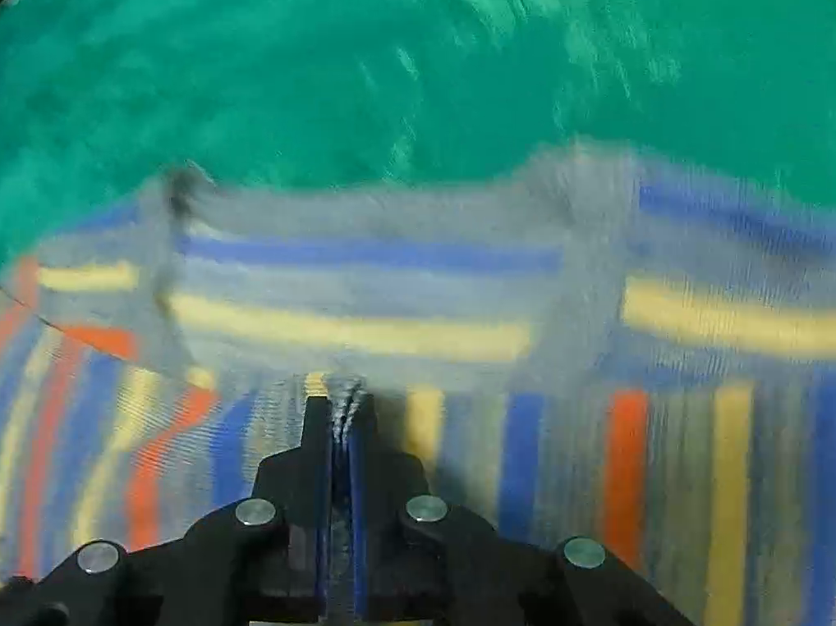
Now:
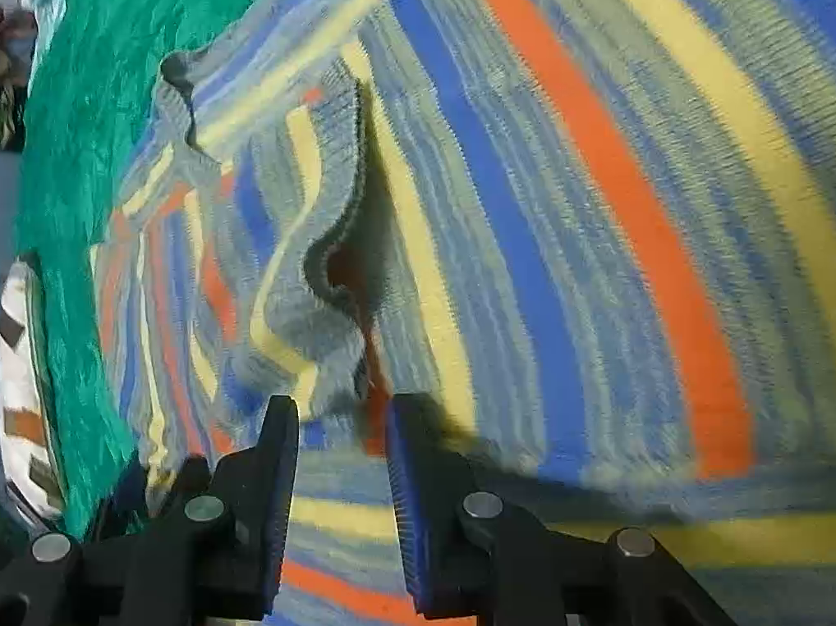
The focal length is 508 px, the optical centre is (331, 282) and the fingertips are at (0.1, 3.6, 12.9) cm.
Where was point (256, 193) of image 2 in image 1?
[240, 445]
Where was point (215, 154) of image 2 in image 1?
[190, 340]
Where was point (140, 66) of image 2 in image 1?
[137, 116]
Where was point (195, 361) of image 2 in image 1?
[74, 524]
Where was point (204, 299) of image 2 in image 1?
[118, 493]
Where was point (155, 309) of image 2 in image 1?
[36, 428]
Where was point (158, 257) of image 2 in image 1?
[66, 386]
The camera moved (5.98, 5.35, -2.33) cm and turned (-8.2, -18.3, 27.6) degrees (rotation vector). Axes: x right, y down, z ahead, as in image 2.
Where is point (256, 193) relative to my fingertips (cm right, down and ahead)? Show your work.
In image 1: (240, 445)
Lens distortion: small
Corrected for the turn = (240, 445) rotated by (8.2, 18.3, -27.6) degrees = (466, 356)
Shift in x = 466 - 256 = 210 px
Pixels from centre = 466 - 331 = 135 px
Depth = (focal length * move right - pixels from centre * move ahead) / shift = (508 * 5.98 - 135 * (-2.33)) / 210 = (3037.84 - (-314.55)) / 210 = 3352.39 / 210 = 16.0 cm
Right of the camera = (x - centre x) * depth / focal length = (256 - 331) * 16.0 / 508 = -2.4 cm
Down from the camera = (y - centre y) * depth / focal length = (193 - 282) * 16.0 / 508 = -2.8 cm
Offset = (right, down, depth) - fingertips = (-2.4, -2.8, 16.0) - (0.1, 3.6, 12.9) = (-2.5, -6.4, 3.1) cm
Would the fingertips close on that exact spot? no
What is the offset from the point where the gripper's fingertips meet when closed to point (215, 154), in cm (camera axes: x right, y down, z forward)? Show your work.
In image 1: (190, 340)
Lens distortion: small
Corrected for the turn = (190, 340) rotated by (8.2, 18.3, -27.6) degrees = (375, 287)
Shift in x = 375 - 215 = 160 px
Pixels from centre = 375 - 331 = 44 px
Depth = (focal length * move right - pixels from centre * move ahead) / shift = (508 * 5.98 - 44 * (-2.33)) / 160 = (3037.84 - (-102.52)) / 160 = 3140.36 / 160 = 19.6 cm
Right of the camera ~ -4.7 cm
Down from the camera ~ -5.2 cm
Offset = (right, down, depth) - fingertips = (-4.7, -5.2, 19.6) - (0.1, 3.6, 12.9) = (-4.8, -8.8, 6.7) cm
Would the fingertips close on that exact spot? no
